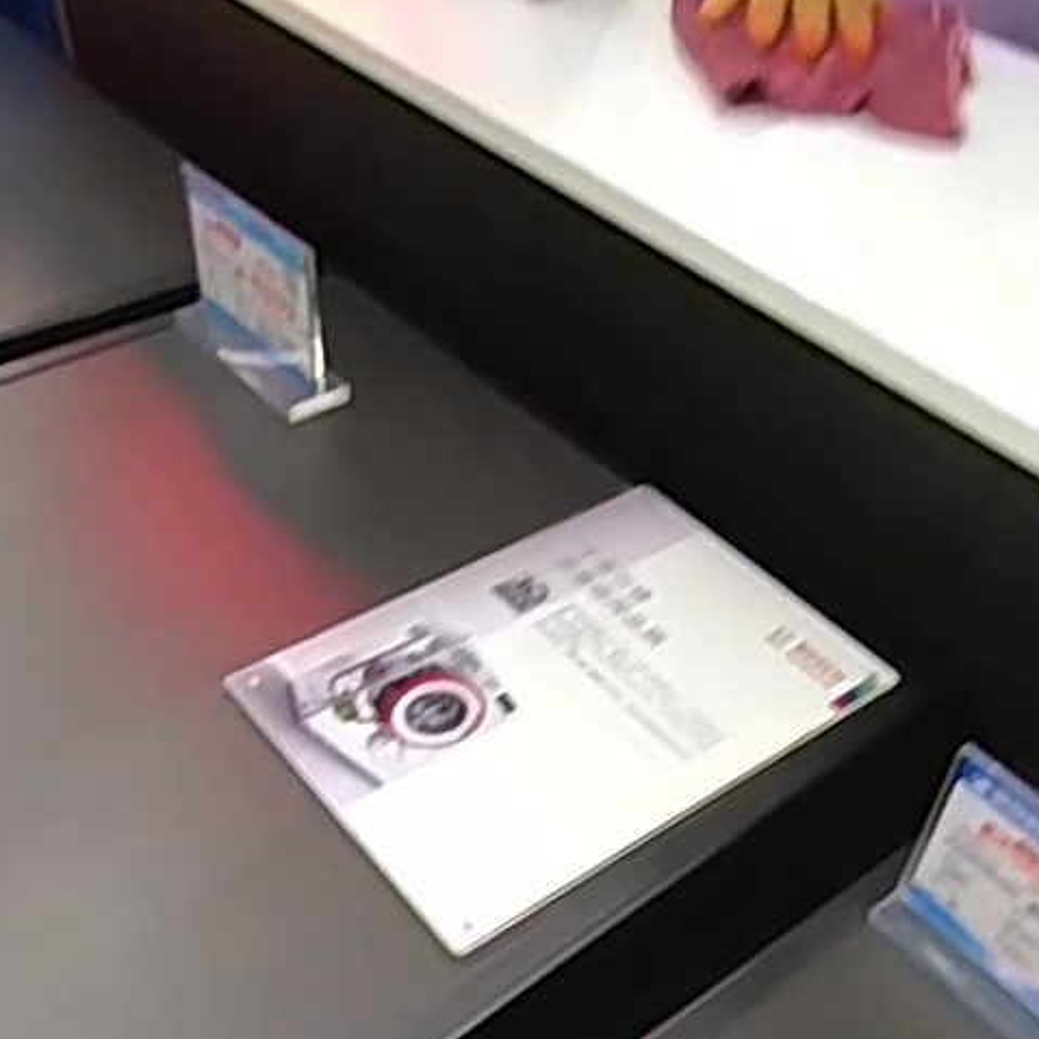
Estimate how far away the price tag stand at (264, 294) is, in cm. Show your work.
Edges: (183, 163), (345, 406)
Physical size ~ 19.4 cm
Size in pixels = sqrt((345 - 183)**2 + (406 - 163)**2) = 292 px
Focal length ~ 1270 px
Depth = focal length * physical size / size in pixels = 1270 * 19.4 / 292 = 84.4 cm
